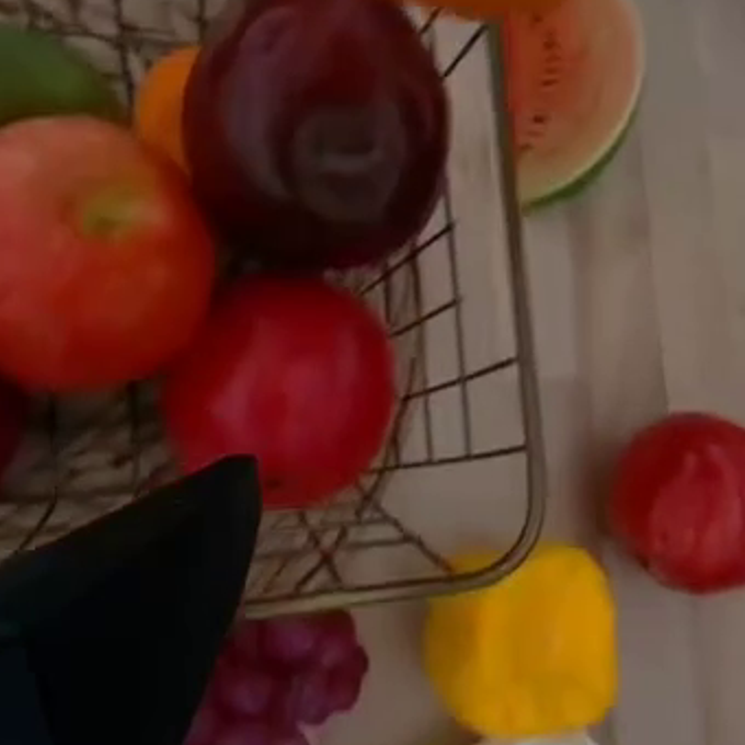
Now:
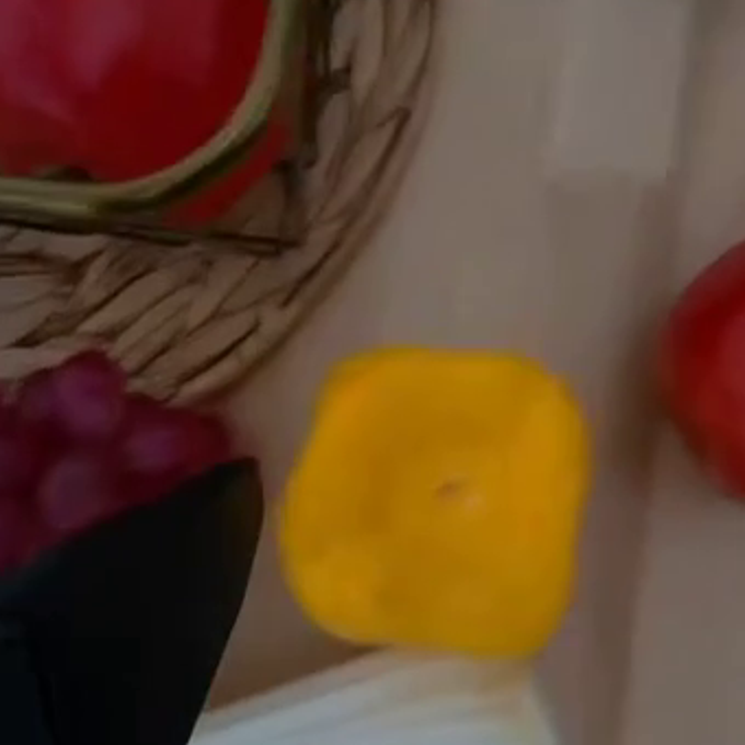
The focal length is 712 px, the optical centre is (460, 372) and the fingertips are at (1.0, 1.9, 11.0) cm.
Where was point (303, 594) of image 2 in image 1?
[483, 722]
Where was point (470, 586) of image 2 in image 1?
[570, 691]
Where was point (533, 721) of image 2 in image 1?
out of view
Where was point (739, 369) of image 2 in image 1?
[667, 520]
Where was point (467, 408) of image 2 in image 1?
[550, 588]
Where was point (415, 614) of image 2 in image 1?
[552, 714]
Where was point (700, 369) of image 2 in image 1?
[648, 523]
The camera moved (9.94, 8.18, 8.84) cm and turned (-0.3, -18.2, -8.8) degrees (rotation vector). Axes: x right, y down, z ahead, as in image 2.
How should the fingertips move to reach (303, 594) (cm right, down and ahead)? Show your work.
In image 1: (483, 722)
Lens distortion: small
Corrected for the turn = (483, 722) rotated by (0.3, 18.2, 8.8) degrees = (660, 752)
Disparity in x = 660 - 303 = 357 px
Pixels from centre = 660 - 460 = 200 px
Depth = (focal length × move right - pixels from centre × move ahead) / disparity = (712 × 9.94 - 200 × 8.84) / 357 = (7077.28 - 1768) / 357 = 5309.28 / 357 = 14.9 cm
Right of the camera = (x - centre x) × depth / focal length = (303 - 460) × 14.9 / 712 = -3.3 cm
Down from the camera = (y - centre y) × depth / focal length = (594 - 372) × 14.9 / 712 = 4.6 cm
From the fingertips = (right, down, depth) - fingertips = (-3.3, 4.6, 14.9) - (1.0, 1.9, 11.0) = (-4.3, 2.7, 3.9) cm
If I closed now, would that point be between the fingertips? no
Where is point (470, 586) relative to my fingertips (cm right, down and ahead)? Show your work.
In image 1: (570, 691)
Lens distortion: small
Corrected for the turn = (570, 691) rotated by (0.3, 18.2, 8.8) degrees = (763, 749)
Disparity in x = 763 - 470 = 293 px
Pixels from centre = 763 - 460 = 303 px
Depth = (focal length × move right - pixels from centre × move ahead) / disparity = (712 × 9.94 - 303 × 8.84) / 293 = (7077.28 - 2678.52) / 293 = 4398.76 / 293 = 15.0 cm
Right of the camera = (x - centre x) × depth / focal length = (470 - 460) × 15.0 / 712 = 0.2 cm
Down from the camera = (y - centre y) × depth / focal length = (586 - 372) × 15.0 / 712 = 4.5 cm
From the fingertips = (right, down, depth) - fingertips = (0.2, 4.5, 15.0) - (1.0, 1.9, 11.0) = (-0.8, 2.6, 4.0) cm
If I closed now, would that point be between the fingertips? no
